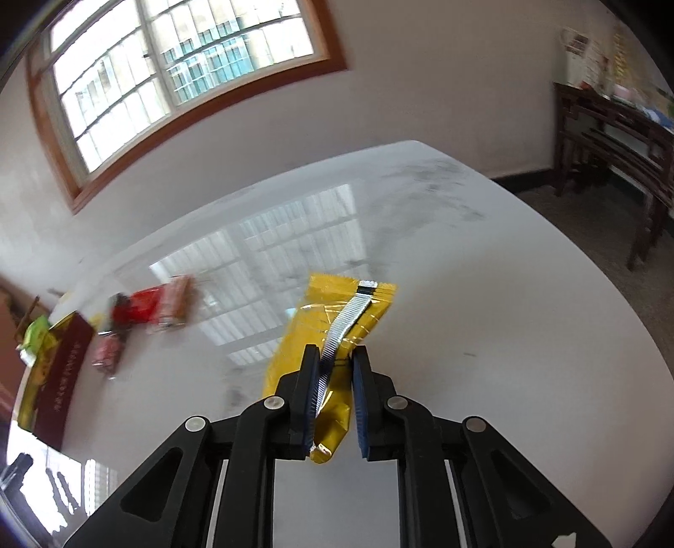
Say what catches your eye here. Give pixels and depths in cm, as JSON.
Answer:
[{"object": "yellow packet", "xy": [337, 311], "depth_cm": 11.9}]

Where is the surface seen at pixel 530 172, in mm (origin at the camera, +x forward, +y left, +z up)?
(1248, -1303, 763)

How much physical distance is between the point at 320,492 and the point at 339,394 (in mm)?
71

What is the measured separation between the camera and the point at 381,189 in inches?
13.29

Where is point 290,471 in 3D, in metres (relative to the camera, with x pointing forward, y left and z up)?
(0.123, 0.027, -0.109)

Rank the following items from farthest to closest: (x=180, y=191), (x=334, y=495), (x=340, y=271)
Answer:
(x=180, y=191)
(x=340, y=271)
(x=334, y=495)

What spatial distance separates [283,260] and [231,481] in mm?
243

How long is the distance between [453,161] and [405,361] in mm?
363

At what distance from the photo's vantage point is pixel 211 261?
0.32m

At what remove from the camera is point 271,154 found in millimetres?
972

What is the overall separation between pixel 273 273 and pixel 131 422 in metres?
0.22

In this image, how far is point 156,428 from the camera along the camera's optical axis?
15.7 centimetres

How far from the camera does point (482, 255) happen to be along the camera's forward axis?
0.21m

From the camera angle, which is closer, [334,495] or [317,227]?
[334,495]

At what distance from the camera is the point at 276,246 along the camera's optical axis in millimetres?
299

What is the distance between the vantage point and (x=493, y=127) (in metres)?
1.03

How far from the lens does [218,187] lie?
1000mm

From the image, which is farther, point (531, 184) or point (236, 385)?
point (531, 184)
